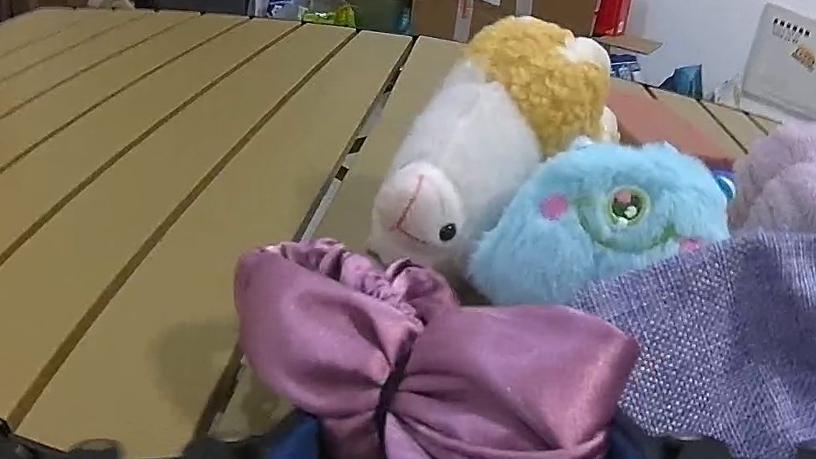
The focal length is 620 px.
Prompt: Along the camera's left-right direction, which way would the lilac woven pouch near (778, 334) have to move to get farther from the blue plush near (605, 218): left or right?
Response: right

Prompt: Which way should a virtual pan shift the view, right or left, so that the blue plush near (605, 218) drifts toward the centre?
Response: right

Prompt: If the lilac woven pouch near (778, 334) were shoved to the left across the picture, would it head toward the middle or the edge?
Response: the middle

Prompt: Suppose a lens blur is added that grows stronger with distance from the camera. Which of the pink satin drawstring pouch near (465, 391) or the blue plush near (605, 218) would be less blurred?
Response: the pink satin drawstring pouch

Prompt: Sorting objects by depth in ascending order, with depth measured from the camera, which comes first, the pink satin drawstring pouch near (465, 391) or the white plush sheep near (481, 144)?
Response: the pink satin drawstring pouch

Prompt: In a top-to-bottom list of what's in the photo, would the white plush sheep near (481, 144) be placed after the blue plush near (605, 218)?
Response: no

